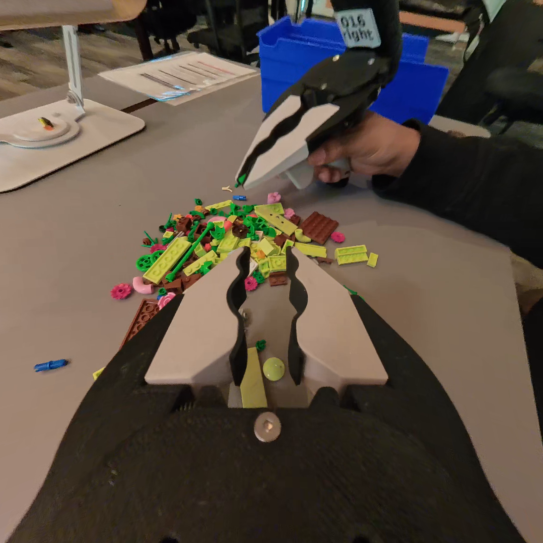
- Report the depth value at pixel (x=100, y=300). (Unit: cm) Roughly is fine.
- 19 cm
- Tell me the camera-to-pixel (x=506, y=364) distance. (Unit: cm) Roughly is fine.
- 19 cm
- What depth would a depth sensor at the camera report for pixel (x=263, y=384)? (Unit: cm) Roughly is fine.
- 16 cm
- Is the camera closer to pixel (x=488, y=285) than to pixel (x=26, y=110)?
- yes
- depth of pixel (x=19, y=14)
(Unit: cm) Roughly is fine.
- 20 cm
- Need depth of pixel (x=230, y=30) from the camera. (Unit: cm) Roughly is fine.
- 173 cm
